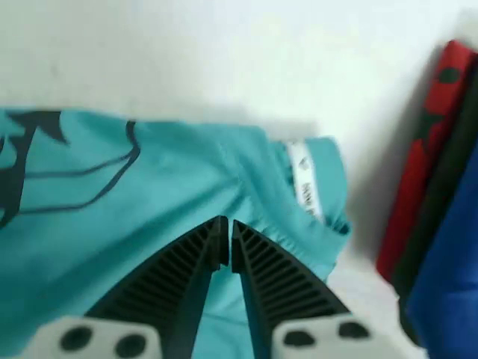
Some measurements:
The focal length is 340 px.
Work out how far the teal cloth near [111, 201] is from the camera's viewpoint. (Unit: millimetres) Around 182 mm.
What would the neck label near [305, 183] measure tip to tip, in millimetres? Around 40 mm.
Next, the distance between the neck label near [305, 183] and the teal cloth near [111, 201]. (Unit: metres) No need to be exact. Around 0.10 m.
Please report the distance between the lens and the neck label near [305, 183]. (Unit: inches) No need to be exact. Around 7 in.
